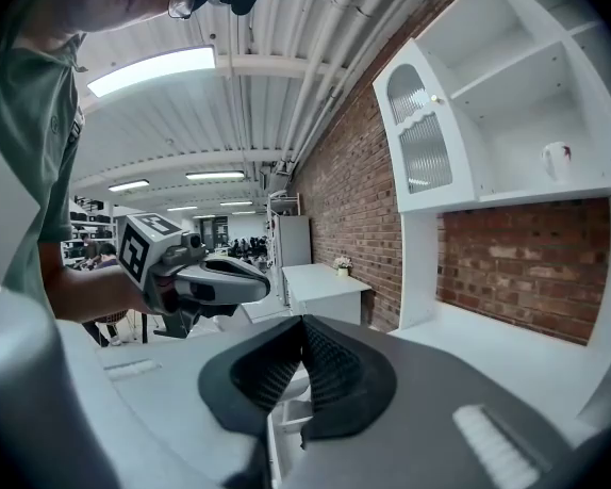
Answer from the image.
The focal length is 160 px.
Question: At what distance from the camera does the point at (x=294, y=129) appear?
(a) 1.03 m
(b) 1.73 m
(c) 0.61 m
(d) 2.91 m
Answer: b

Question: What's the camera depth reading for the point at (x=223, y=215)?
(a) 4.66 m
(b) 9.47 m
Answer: a

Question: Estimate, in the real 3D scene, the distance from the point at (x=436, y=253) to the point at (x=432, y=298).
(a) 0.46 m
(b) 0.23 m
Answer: b

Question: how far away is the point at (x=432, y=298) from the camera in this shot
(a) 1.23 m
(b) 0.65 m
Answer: b

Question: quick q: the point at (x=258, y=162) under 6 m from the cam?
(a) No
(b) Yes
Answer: b

